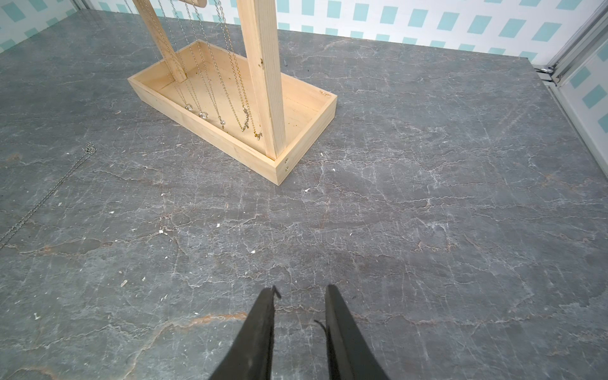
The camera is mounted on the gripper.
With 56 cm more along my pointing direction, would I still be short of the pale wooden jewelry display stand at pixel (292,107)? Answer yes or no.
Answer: No
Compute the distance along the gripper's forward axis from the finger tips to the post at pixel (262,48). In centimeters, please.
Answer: 13.1
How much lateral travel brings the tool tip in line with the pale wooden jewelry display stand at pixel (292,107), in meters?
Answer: 0.015 left
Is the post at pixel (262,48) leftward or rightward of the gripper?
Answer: left
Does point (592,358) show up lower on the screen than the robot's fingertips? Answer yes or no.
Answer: Yes
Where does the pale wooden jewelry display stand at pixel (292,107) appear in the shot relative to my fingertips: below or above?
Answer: Above
